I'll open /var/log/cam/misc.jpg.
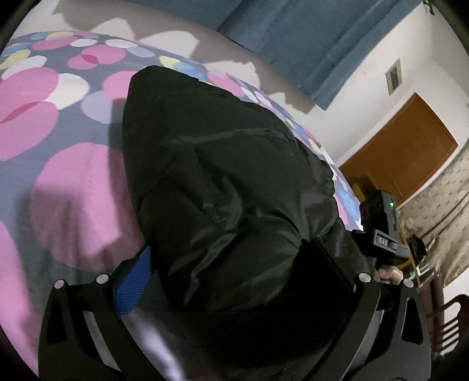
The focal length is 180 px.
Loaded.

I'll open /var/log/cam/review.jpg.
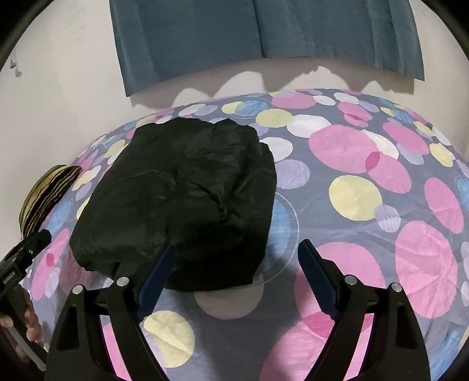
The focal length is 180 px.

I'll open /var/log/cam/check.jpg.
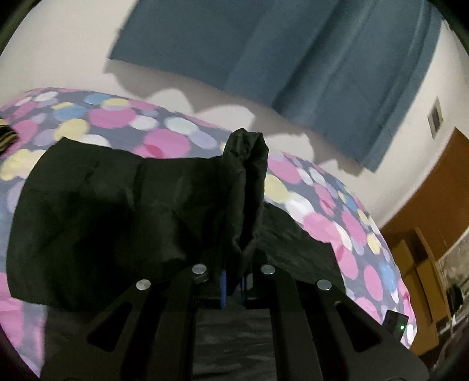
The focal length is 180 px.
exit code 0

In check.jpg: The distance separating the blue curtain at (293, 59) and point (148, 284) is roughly 729 mm.
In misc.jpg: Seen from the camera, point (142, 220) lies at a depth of 115 mm.
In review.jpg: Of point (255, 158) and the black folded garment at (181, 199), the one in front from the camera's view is the black folded garment at (181, 199).
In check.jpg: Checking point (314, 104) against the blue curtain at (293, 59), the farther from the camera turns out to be point (314, 104).
